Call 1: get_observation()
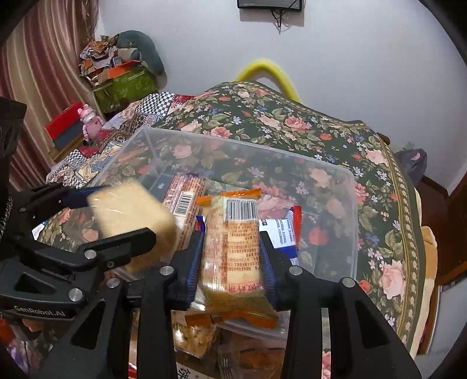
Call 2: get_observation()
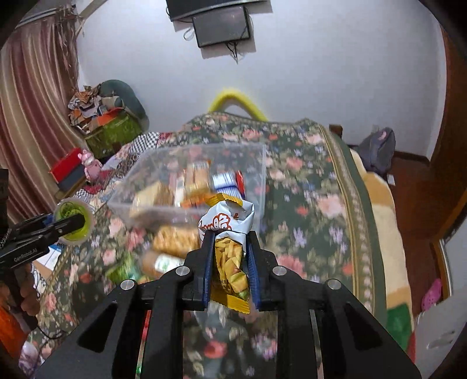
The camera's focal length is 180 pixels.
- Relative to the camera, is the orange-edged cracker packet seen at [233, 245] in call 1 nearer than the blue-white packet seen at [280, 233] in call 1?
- yes
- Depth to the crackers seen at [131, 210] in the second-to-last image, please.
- Somewhere near 11.8 cm.
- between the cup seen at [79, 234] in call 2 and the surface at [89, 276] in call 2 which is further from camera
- The surface at [89, 276] in call 2 is further away.
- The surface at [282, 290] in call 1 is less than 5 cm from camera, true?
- no
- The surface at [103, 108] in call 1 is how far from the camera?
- It's about 120.3 cm away.
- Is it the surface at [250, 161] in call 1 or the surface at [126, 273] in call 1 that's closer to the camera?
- The surface at [126, 273] in call 1, it seems.
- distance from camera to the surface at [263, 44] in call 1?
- 86.9 cm, roughly.
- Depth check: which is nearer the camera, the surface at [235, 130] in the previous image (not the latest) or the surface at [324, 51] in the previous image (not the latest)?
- That's the surface at [235, 130] in the previous image (not the latest).
